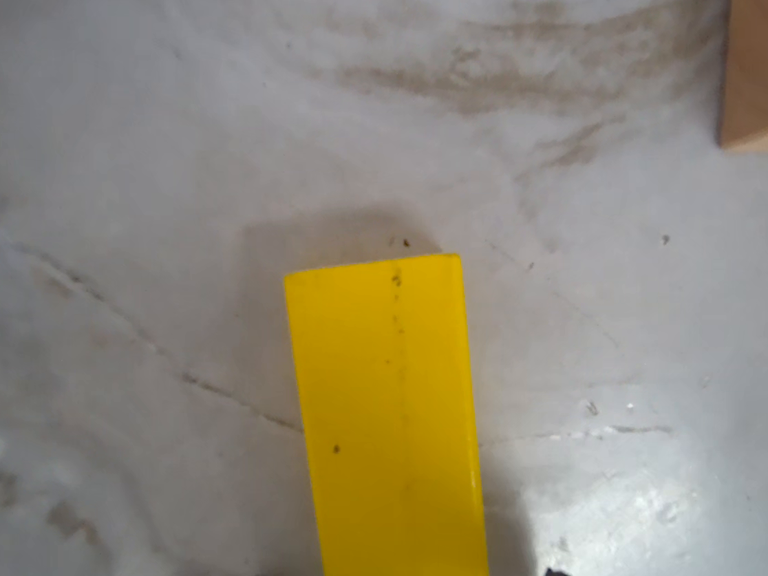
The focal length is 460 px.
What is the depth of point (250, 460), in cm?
9.3
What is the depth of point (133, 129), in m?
0.08
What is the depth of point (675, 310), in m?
0.10
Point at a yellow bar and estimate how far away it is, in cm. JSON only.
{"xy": [389, 442], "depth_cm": 7.5}
